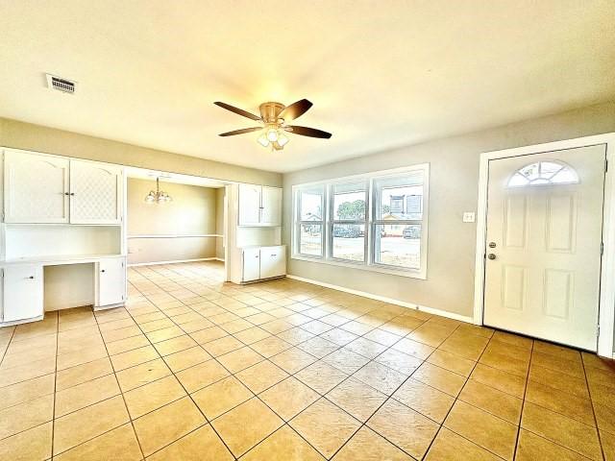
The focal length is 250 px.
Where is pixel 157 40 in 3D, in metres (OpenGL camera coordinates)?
(-1.05, 1.32, -1.72)

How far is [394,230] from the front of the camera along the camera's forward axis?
4.16 metres

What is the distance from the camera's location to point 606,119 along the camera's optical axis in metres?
2.47

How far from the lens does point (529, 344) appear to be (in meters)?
2.74

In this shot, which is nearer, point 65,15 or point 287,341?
point 65,15

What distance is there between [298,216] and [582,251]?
449 centimetres

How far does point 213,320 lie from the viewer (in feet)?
10.8

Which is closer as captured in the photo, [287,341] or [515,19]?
[515,19]

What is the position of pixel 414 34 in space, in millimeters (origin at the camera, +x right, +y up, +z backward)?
(705, 1294, -1631)

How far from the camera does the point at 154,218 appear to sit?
732cm

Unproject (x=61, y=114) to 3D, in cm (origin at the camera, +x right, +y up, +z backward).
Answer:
(-289, 136, -291)

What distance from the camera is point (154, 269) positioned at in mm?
6750

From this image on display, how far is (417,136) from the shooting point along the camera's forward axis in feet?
11.4

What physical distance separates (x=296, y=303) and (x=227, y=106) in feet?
9.98

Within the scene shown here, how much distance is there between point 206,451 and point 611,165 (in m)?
4.17

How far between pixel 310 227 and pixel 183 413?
425 cm

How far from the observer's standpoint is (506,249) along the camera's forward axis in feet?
9.90

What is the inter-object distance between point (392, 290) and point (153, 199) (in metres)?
6.38

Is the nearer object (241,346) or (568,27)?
(568,27)

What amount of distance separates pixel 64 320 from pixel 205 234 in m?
5.22

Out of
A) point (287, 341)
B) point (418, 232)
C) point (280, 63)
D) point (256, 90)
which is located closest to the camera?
point (280, 63)

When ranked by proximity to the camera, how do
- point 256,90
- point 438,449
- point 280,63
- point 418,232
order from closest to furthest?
point 438,449, point 280,63, point 256,90, point 418,232

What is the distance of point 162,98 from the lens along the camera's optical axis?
8.19 ft
